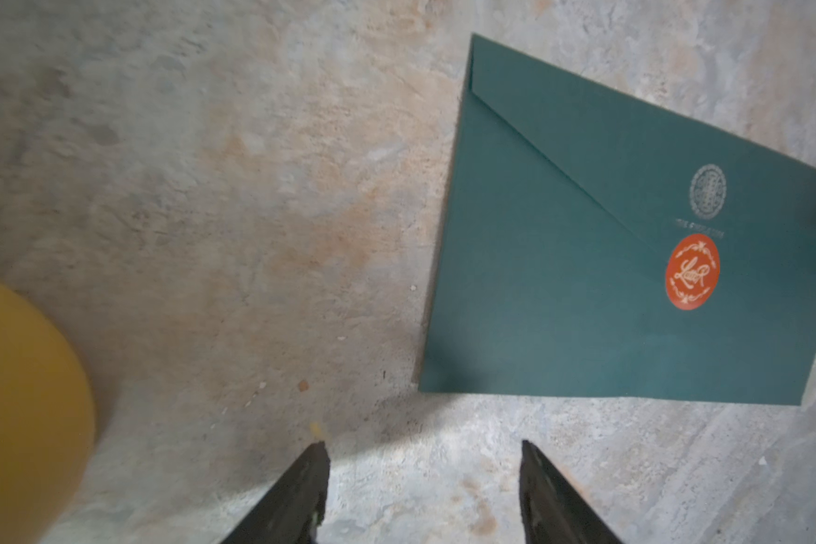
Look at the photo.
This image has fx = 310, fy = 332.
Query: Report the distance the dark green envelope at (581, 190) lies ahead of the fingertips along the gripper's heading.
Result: Approximately 0.053 m.
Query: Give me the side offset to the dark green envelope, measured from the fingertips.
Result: Right 0.057 m.
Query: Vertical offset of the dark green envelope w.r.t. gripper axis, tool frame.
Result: Up 0.062 m.
